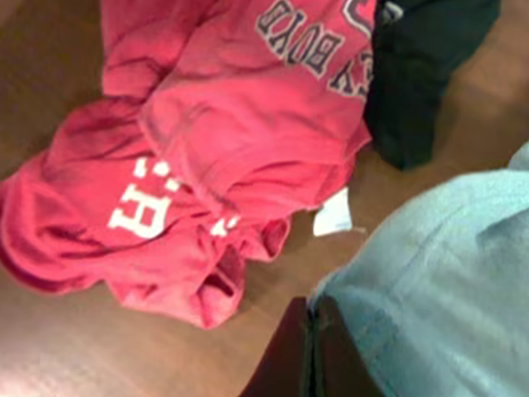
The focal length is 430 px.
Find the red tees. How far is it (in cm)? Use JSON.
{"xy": [224, 127], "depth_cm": 31.9}
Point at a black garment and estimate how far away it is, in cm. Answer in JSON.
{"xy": [424, 33], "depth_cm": 37.2}
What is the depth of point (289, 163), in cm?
33.7
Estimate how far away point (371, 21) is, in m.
0.36
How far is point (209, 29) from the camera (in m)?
0.36
